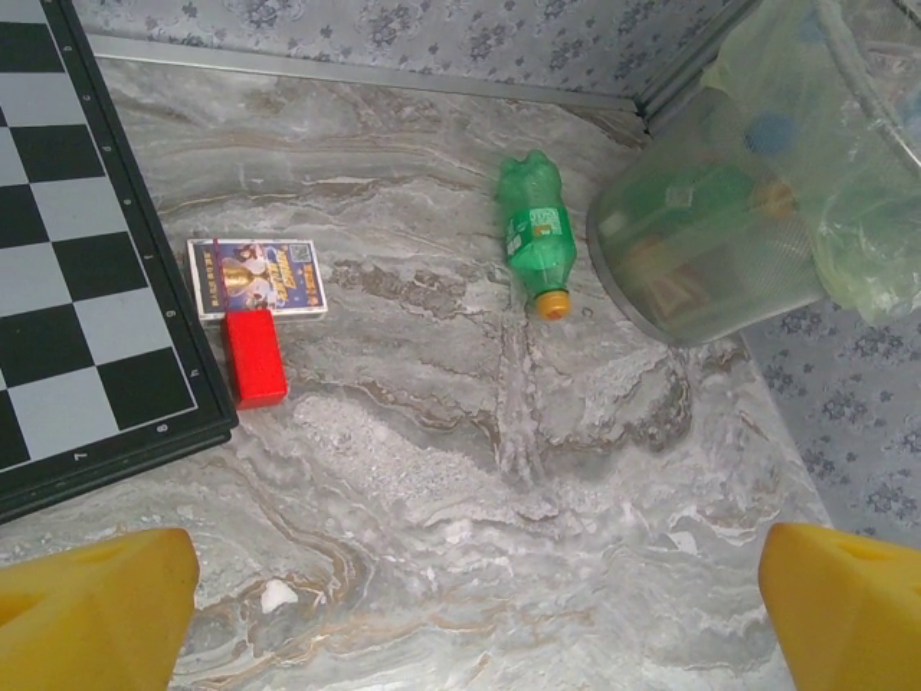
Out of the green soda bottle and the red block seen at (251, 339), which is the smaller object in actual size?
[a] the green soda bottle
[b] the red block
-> [b] the red block
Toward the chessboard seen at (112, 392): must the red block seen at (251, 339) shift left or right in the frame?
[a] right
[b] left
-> [b] left
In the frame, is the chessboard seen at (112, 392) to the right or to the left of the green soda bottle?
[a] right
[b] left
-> [b] left
